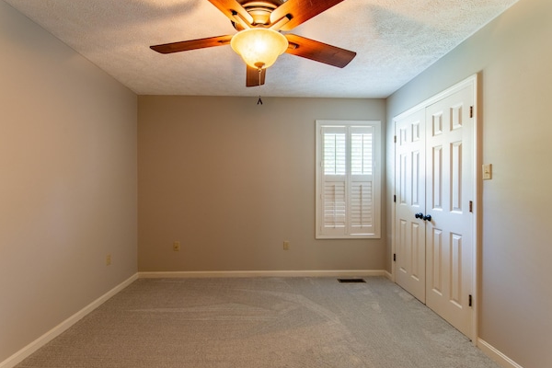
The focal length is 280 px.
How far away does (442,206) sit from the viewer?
268cm

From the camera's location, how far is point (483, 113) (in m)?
2.18

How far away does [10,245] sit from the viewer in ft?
6.45

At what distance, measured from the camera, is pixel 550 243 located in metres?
1.69

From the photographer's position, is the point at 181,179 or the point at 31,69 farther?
the point at 181,179

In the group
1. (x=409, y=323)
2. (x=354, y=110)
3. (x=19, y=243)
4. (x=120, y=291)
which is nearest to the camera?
(x=19, y=243)

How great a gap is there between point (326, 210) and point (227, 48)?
7.80 ft

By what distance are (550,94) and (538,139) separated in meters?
0.27

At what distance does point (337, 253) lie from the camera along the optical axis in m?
3.93

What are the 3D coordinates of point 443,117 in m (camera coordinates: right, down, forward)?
(1.56, -0.62, 2.65)

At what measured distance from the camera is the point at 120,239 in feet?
11.2

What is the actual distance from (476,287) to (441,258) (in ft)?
1.54

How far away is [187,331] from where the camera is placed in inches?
96.0

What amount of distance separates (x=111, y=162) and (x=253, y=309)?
2256 mm

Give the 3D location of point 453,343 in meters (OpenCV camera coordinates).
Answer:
(1.40, 1.27, 2.26)

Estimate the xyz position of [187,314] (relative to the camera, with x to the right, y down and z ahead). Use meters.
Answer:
(-0.86, 1.26, 2.76)

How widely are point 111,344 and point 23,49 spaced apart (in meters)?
2.32

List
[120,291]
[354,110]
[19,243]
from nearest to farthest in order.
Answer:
1. [19,243]
2. [120,291]
3. [354,110]

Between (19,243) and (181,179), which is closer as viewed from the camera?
(19,243)

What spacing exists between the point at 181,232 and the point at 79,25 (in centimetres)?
252

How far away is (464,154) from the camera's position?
7.78 feet

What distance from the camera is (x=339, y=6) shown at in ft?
6.42
